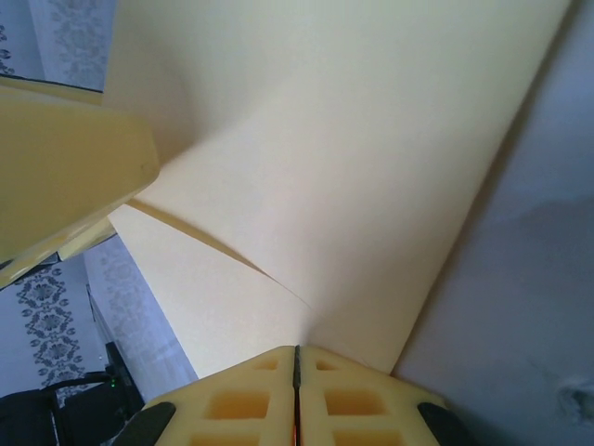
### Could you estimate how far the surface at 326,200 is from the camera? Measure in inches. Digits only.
3.0

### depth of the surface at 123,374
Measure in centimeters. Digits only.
43.3

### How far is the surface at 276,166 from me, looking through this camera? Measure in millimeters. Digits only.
86

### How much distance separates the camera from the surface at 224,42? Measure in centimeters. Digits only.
8.5

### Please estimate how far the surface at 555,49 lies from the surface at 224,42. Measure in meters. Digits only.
0.068

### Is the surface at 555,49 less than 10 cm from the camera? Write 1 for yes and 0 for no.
1

